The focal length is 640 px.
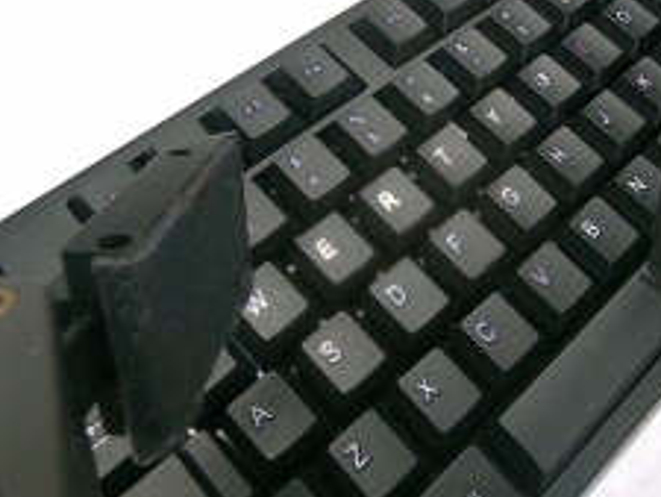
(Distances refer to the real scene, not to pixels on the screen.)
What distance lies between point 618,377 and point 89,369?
0.106 m

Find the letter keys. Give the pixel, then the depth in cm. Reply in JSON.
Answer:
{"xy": [403, 201], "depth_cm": 14.8}

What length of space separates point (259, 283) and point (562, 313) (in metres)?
0.066

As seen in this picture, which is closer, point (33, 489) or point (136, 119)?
point (33, 489)

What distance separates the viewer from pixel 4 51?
0.629ft

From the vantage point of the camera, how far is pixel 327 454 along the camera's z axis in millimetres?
126

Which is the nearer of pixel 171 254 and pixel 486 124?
pixel 171 254

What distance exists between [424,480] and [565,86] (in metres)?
0.106

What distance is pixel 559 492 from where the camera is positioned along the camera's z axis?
0.126 metres

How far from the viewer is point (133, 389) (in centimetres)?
8.3

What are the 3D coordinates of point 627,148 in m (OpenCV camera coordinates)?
(0.077, -0.026, 0.157)

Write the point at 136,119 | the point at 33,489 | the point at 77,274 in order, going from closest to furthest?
1. the point at 33,489
2. the point at 77,274
3. the point at 136,119

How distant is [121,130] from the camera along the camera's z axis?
18.0 centimetres

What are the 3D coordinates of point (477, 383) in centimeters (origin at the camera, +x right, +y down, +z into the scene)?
(3.1, 2.9, 13.3)

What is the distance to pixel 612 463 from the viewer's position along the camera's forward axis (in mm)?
141

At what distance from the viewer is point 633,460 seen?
0.141m

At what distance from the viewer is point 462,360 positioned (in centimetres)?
13.7

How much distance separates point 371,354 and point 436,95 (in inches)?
2.73
